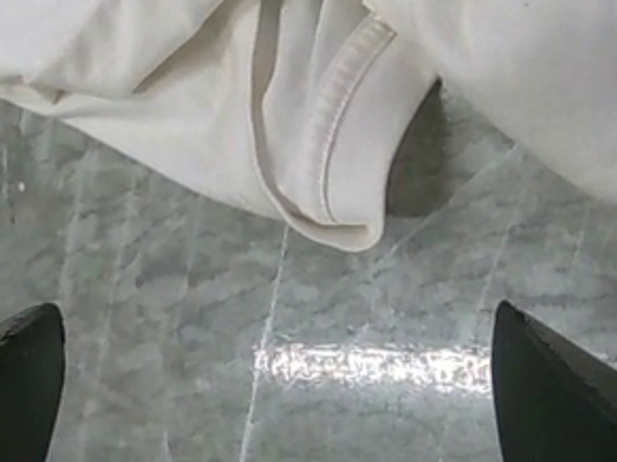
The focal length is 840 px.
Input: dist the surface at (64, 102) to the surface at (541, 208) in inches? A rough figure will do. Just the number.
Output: 7
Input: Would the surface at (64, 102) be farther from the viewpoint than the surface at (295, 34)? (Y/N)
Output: Y
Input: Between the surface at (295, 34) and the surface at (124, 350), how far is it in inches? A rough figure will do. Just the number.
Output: 6
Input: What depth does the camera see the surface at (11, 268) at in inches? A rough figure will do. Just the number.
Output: 15
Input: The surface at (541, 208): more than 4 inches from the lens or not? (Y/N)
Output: Y
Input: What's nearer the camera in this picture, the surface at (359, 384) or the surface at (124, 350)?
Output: surface at (359, 384)
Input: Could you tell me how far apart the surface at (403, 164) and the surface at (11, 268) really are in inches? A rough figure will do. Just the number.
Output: 8
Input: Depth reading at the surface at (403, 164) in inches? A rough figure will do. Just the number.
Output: 11
